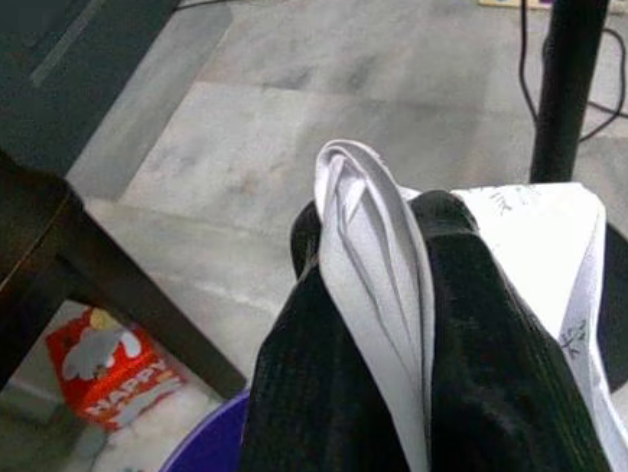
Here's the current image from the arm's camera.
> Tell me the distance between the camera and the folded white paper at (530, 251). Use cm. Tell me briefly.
It's roughly 10.4 cm from the lens.
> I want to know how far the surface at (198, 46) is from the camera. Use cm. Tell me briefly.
Its depth is about 111.1 cm.
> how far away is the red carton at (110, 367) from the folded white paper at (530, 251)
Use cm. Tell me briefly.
I'd say 66.9 cm.
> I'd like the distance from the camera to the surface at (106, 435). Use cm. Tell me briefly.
That's 77.0 cm.
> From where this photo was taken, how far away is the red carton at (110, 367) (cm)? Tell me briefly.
I'd say 69.8 cm.
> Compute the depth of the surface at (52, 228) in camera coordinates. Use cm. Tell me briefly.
Its depth is about 39.3 cm.
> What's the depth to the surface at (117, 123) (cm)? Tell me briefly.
Looks like 106.2 cm.
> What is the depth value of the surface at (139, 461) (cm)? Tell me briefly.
75.7 cm.
